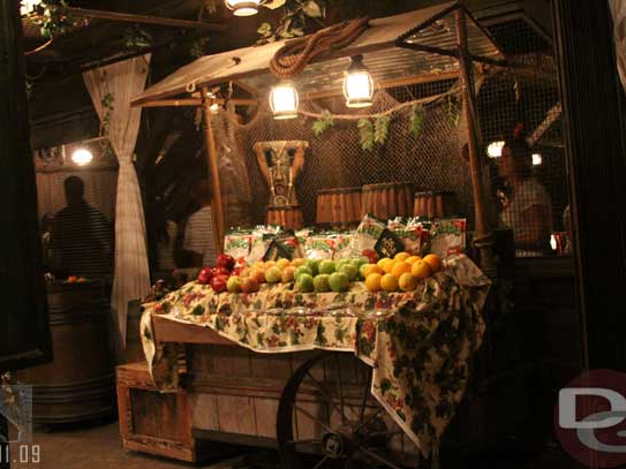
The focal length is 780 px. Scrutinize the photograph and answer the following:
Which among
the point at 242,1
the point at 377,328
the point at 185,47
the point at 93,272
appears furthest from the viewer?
the point at 93,272

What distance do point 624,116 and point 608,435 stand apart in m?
2.16

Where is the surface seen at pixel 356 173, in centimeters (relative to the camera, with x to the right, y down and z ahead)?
(40, -56, 716)

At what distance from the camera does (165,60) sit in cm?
950

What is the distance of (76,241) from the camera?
11.0 meters

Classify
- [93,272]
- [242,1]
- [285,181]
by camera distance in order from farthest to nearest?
[93,272], [285,181], [242,1]

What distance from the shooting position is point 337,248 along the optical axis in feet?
21.5

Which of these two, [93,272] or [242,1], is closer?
[242,1]

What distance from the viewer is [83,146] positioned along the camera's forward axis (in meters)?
11.6

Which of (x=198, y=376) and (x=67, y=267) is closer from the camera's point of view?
(x=198, y=376)

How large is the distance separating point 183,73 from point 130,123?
1562 millimetres

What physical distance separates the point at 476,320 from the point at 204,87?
3235 millimetres

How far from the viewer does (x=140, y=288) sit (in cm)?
860

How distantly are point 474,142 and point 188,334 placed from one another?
271 centimetres

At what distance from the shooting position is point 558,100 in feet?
21.6

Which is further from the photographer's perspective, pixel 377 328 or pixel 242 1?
pixel 242 1

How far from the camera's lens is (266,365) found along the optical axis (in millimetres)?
6043

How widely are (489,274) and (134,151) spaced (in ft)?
17.5

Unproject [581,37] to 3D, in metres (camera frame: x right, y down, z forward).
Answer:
(1.77, -1.30, 5.10)

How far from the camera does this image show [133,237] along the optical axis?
28.1 feet

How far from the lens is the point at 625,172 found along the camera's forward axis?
17.3 feet

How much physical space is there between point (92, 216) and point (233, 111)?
13.4ft

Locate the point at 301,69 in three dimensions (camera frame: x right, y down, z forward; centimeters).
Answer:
(-9, -124, 584)
